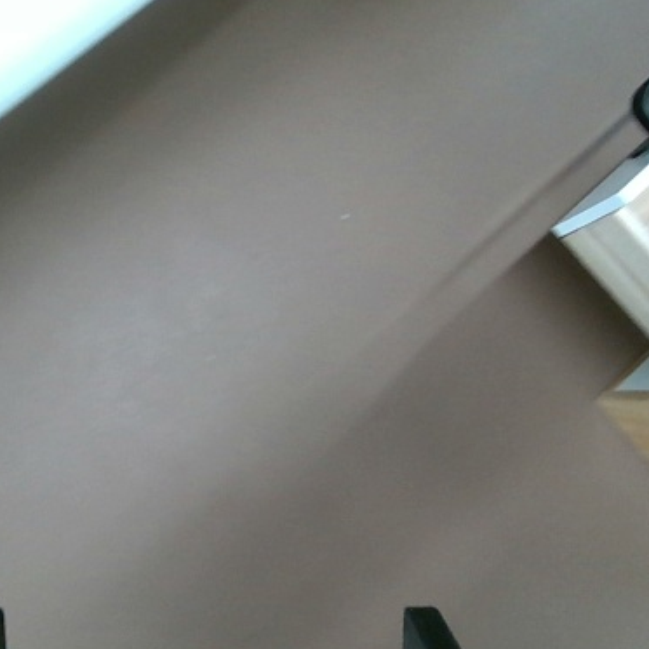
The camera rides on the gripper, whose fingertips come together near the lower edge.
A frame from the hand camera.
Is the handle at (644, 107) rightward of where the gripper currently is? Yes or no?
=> Yes
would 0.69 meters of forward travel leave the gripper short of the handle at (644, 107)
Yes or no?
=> No
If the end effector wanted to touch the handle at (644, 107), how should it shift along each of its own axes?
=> 0.262 meters to the right, 0.204 meters up and 0.280 meters forward
